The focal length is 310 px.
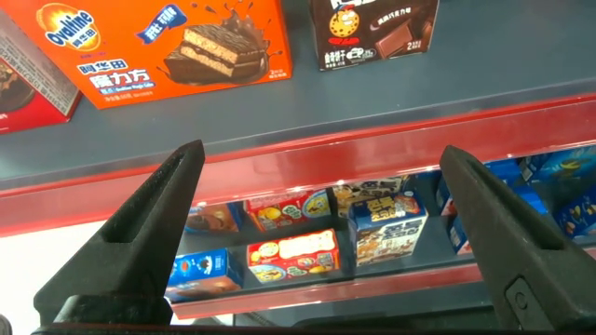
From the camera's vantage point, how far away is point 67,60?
227 mm

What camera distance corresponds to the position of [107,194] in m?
0.23

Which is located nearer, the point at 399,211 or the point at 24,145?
the point at 24,145

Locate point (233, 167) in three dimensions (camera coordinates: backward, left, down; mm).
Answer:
(-225, 46, -3)

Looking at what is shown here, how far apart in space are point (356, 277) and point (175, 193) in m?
0.51

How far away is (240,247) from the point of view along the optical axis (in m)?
0.62

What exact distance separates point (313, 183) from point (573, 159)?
53.8 cm

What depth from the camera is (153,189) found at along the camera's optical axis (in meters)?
0.09

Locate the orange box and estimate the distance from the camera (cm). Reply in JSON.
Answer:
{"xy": [168, 42], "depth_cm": 21.6}

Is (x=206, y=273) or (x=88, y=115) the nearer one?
(x=88, y=115)

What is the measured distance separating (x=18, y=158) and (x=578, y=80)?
43.3 centimetres

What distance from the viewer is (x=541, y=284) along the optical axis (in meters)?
0.07

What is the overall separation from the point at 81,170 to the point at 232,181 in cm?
11.6

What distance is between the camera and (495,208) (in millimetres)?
89

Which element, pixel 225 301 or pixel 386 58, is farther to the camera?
pixel 225 301

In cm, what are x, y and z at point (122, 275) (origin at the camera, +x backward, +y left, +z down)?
(-7.0, 4.0, 2.5)

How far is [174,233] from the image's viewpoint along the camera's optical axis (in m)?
0.10

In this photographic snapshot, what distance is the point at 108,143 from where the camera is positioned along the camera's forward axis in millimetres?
241
